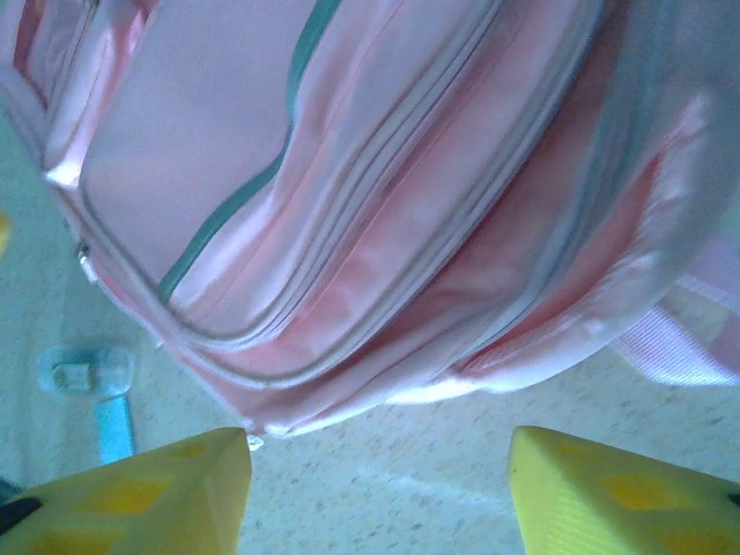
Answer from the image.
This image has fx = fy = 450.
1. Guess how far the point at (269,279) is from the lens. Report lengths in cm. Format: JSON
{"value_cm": 17.5}
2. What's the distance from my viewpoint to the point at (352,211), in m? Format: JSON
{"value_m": 0.166}
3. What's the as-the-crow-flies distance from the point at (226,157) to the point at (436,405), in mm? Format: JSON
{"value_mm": 165}
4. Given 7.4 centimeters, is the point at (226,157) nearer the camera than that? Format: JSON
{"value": false}
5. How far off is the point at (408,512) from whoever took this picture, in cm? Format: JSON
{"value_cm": 25.4}
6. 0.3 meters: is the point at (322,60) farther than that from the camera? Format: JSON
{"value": false}
